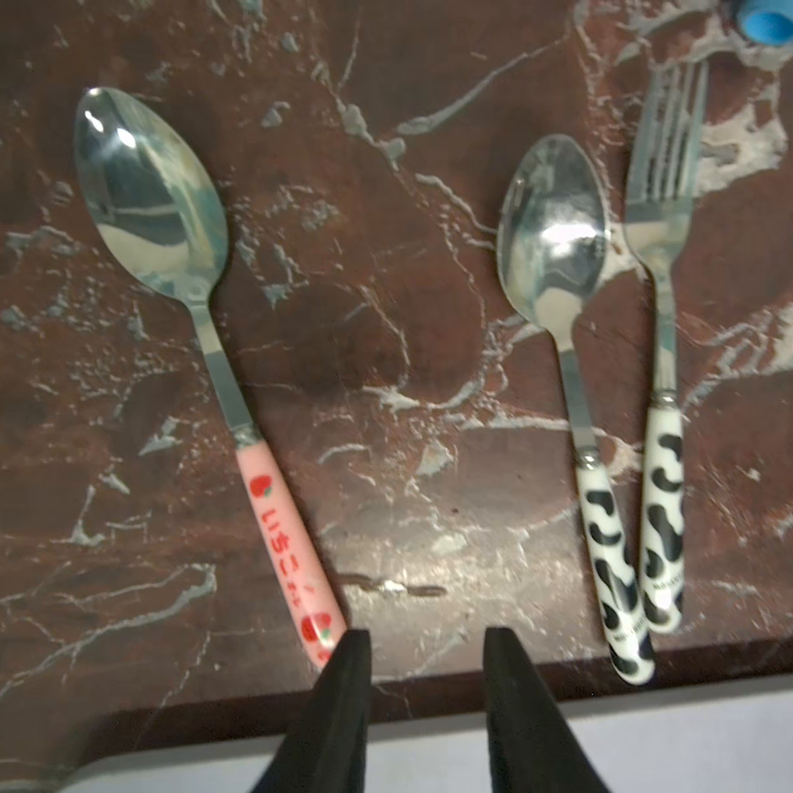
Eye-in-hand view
Operator: Which would a vertical shutter slit moving right-to-left across the frame expose last, the cow-patterned fork located at (661,329) or the pink-handled spoon located at (211,343)?
A. the cow-patterned fork
B. the pink-handled spoon
Robot: B
Operator: For someone behind the camera facing the same way, is the cow-patterned spoon located at (571,357) on their right-hand side?
A. yes
B. no
Robot: A
Operator: Turned upside down by a half turn, would the image show the cow-patterned spoon located at (571,357) in its right half?
A. no
B. yes
Robot: A
Operator: With pixel x growing to the right, is the x of the cow-patterned fork located at (661,329) minus the x of the pink-handled spoon located at (211,343) positive or negative?
A. negative
B. positive
Robot: B
